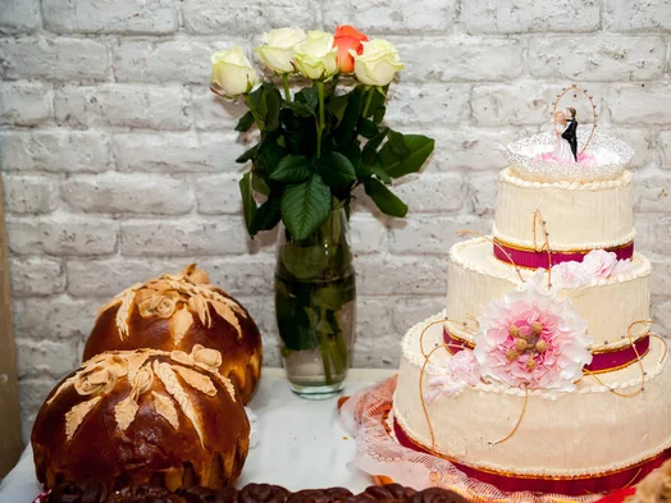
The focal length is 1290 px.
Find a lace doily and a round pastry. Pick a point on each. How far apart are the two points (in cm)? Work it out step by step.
Lace doily: at (556, 170), depth ≈ 157.8 cm
Round pastry: at (142, 423), depth ≈ 151.5 cm
Difference in the image plane ≈ 57.6 cm
Depth difference = 157.8 - 151.5 = 6.3 cm
Straight-line distance = sqrt(difference in the image plane^2 + depth difference^2) = sqrt(57.6^2 + 6.3^2) = 57.9 cm
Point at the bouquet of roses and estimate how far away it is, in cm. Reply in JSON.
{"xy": [316, 126], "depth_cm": 178.2}
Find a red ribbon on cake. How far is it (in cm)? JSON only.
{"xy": [597, 362], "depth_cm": 158.3}
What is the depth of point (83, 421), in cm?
152.9
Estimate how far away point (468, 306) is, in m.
1.62
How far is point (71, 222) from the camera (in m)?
2.01
